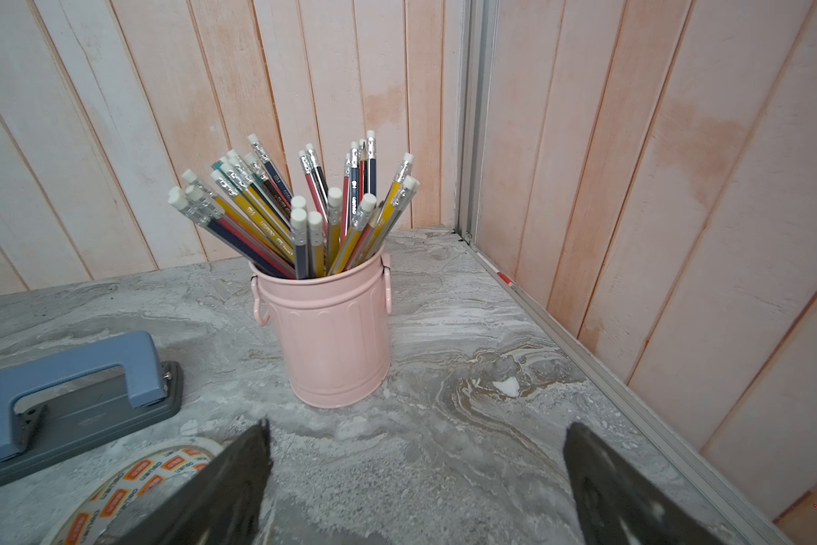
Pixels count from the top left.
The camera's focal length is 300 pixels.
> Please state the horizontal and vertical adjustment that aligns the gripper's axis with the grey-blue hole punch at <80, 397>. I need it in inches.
10.7 in left / 4.2 in down
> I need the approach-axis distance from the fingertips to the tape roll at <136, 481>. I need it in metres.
0.055 m
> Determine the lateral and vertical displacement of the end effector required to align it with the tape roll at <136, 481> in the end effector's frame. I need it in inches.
7.3 in left / 4.6 in down
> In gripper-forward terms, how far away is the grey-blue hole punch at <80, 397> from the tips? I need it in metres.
0.109 m
